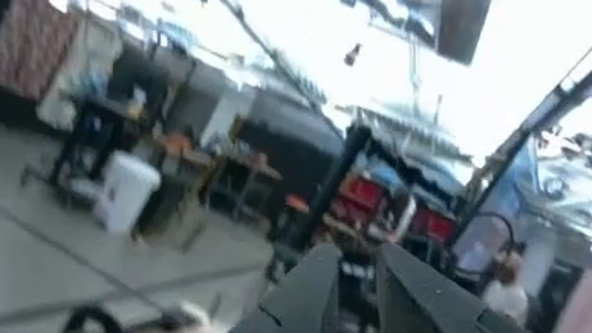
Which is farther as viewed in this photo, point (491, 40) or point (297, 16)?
point (297, 16)

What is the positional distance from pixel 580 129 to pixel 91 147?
4.31 m

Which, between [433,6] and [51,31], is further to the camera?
[51,31]

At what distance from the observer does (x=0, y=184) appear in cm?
380.7

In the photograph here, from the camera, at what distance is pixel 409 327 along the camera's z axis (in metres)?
0.08

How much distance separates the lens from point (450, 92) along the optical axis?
452.9 cm

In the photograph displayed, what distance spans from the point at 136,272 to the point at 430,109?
3.03 metres

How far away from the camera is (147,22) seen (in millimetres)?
5036

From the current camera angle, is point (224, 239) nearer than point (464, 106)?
No

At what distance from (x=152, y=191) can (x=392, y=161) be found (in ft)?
10.89

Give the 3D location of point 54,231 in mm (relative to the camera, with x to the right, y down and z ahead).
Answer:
(-1675, 454, 3475)

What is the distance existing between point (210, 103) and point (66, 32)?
1.75 meters

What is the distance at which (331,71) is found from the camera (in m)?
4.82

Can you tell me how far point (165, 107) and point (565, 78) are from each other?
11.131ft

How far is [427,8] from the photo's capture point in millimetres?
3925

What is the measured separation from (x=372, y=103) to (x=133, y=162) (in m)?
2.29

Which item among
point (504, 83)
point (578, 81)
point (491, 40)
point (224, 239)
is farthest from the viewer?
point (224, 239)

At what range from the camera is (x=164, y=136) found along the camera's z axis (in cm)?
463.2

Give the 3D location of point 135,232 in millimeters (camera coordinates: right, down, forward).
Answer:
(-1362, 569, 4248)

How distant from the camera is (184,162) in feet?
15.99

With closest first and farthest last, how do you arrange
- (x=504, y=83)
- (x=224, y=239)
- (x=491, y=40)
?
(x=491, y=40)
(x=504, y=83)
(x=224, y=239)

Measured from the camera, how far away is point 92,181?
4.51 meters

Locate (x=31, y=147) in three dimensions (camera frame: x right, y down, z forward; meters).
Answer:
(-2.745, -0.196, 5.227)
